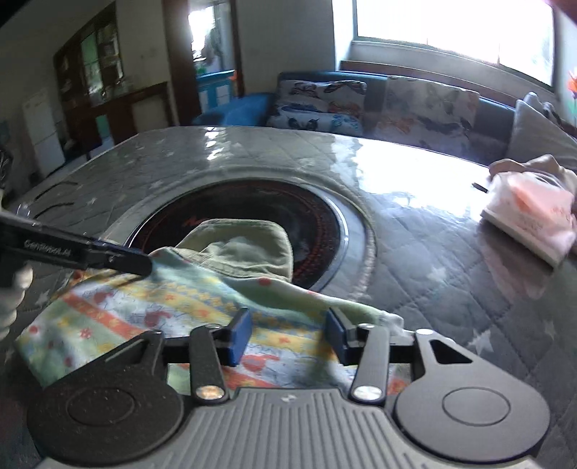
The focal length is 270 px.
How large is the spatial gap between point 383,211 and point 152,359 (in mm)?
270

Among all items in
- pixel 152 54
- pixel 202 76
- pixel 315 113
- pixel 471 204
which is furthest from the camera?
pixel 202 76

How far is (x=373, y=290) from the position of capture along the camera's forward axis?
0.20 metres

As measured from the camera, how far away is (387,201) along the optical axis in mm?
298

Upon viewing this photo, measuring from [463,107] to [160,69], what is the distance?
107.20 inches

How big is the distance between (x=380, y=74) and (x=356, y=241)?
1.80 m

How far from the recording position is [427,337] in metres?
0.08

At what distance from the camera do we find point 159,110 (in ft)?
7.79

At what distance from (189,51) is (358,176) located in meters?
2.81

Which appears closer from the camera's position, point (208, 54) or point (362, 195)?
point (362, 195)

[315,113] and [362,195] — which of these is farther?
[315,113]

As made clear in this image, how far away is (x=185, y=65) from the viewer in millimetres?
2120

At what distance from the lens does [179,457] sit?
3.4 centimetres

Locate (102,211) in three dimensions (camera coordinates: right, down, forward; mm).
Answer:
(-278, -56, 327)

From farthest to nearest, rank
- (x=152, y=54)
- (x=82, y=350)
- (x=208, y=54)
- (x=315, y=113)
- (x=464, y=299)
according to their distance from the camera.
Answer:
(x=208, y=54), (x=152, y=54), (x=315, y=113), (x=464, y=299), (x=82, y=350)

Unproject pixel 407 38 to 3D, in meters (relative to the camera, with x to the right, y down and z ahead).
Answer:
(1.096, -1.950, 1.709)

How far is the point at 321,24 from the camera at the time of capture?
55.09 inches

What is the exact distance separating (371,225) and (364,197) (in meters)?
0.06

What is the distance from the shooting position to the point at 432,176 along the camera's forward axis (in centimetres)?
34.8

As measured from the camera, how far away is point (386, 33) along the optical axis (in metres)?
1.76

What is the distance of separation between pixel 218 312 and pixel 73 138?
4.88 meters

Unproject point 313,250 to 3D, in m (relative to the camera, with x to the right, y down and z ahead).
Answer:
(0.022, 0.001, 0.242)

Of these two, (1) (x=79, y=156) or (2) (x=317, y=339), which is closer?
(2) (x=317, y=339)
